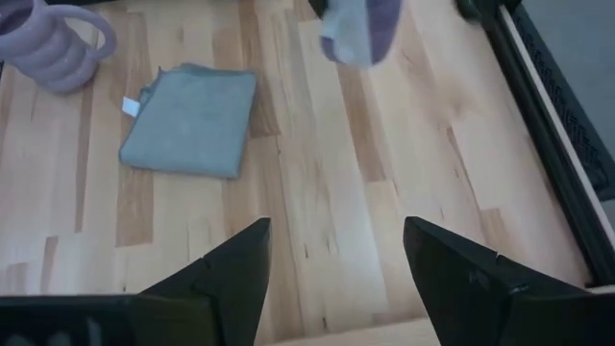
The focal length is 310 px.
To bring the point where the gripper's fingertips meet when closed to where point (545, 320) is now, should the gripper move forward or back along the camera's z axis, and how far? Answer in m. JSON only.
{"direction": "back", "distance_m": 0.059}

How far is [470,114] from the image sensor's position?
41.3 cm

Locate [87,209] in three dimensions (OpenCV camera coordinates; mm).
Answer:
(-279, 43, 391)

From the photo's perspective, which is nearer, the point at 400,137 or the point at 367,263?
the point at 367,263

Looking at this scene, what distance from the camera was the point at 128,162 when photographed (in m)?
0.39

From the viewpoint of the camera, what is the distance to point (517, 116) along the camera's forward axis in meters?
0.41

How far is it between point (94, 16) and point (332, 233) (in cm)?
40.4

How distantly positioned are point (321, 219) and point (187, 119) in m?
0.22

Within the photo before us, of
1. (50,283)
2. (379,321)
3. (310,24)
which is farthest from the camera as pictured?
(310,24)

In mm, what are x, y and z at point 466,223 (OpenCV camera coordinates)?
(187, 57, 367)

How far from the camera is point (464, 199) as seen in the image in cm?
37.7

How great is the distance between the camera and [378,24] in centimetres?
29.4

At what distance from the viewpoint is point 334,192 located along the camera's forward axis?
0.39 meters

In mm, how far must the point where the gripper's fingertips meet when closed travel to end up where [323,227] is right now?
267

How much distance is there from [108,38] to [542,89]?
58.8cm

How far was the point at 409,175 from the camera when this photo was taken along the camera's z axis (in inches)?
15.33

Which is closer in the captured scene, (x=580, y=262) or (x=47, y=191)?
(x=580, y=262)

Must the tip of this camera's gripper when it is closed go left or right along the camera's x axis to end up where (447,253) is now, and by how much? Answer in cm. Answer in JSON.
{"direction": "right", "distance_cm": 2.5}

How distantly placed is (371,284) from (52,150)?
0.45 metres

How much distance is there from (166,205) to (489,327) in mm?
389

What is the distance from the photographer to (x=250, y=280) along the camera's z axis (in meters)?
0.08

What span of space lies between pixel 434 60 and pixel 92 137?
490 mm

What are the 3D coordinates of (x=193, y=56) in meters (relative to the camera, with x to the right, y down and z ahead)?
(-0.171, -0.177, 0.462)

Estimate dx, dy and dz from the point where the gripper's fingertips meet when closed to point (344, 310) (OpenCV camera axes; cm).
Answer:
(2.9, 13.0, 23.2)

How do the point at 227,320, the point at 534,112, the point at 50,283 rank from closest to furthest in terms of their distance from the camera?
the point at 227,320 < the point at 50,283 < the point at 534,112

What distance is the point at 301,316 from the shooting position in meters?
0.34
